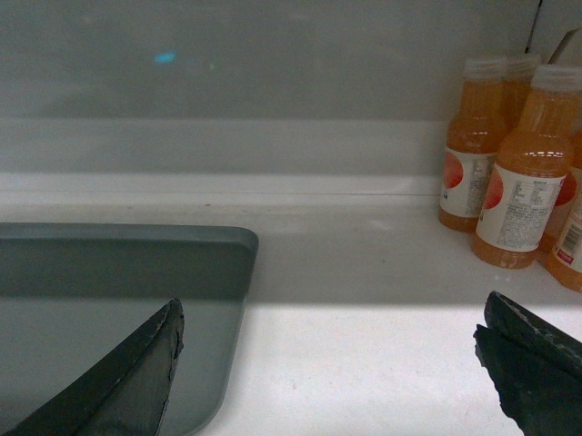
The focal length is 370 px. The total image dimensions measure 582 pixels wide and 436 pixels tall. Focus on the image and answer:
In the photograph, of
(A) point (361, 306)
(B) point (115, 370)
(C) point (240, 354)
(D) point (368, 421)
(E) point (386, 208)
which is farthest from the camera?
(E) point (386, 208)

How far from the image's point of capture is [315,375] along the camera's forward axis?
0.884ft

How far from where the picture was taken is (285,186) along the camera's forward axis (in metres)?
0.503

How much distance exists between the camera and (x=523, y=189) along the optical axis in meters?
0.341

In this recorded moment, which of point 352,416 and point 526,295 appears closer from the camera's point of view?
point 352,416

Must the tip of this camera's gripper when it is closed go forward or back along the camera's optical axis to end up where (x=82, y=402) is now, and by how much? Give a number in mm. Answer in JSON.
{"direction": "back", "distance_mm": 37}

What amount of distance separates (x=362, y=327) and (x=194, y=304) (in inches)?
5.97

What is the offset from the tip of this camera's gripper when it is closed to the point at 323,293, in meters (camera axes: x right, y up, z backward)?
(0.017, -0.046, -0.252)

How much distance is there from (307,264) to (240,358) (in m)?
0.139

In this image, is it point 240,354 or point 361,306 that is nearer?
point 240,354

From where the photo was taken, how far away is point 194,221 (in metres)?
0.477

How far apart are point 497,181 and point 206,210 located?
354 mm

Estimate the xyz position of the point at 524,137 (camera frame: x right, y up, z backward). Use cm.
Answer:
(21.5, 8.1, -34.0)

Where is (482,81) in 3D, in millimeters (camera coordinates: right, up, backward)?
(194, 148, -376)

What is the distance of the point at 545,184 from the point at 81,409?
0.387 meters

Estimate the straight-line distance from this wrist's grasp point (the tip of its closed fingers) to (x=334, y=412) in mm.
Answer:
179

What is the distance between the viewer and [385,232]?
451 mm

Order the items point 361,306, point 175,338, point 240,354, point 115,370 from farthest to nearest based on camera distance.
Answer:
point 361,306 → point 240,354 → point 175,338 → point 115,370

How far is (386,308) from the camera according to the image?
0.335 metres

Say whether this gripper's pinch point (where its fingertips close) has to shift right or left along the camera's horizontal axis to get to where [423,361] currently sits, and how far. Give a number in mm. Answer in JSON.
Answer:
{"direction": "right", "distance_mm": 90}

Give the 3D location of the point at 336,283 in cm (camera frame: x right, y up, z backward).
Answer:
(4.0, -6.1, -36.6)

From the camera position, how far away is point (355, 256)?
0.409m

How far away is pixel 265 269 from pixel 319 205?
0.521 ft

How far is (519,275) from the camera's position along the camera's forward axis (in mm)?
375

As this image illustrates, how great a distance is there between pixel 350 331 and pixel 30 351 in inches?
10.19

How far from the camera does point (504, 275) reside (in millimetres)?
377

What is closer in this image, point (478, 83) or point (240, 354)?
point (240, 354)
